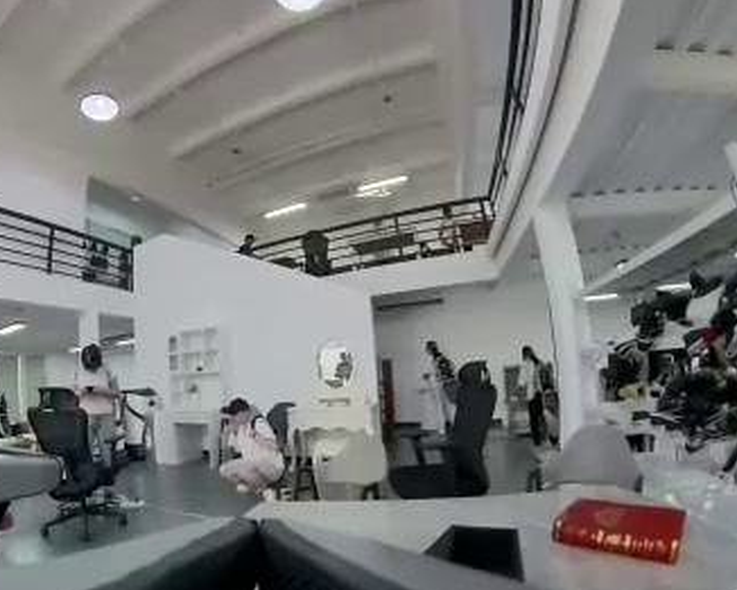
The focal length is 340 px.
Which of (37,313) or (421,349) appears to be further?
(421,349)

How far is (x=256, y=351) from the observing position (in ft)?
13.93

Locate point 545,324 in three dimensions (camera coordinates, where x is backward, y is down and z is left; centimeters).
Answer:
(-599.1, 43.5, -310.2)

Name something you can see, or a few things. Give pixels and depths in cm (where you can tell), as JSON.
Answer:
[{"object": "book", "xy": [620, 527]}, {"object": "box", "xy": [480, 552], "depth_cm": 57.1}]

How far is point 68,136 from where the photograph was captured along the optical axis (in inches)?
167.49

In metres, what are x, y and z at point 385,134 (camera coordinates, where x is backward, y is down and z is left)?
(-7.505, -3.505, -0.484)

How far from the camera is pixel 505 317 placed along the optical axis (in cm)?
612.5

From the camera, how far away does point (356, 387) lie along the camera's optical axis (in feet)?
13.11

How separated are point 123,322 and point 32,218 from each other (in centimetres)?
239.2

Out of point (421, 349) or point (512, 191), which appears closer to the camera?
point (512, 191)

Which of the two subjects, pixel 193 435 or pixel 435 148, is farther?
pixel 435 148

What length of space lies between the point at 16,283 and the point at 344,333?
14.841 feet

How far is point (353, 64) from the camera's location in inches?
226.61

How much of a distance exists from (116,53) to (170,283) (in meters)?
3.98

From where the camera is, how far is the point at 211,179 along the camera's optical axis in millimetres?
7624

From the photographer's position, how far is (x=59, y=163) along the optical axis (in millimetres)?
4060

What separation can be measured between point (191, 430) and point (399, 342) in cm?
388.8

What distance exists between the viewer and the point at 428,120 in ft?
23.83
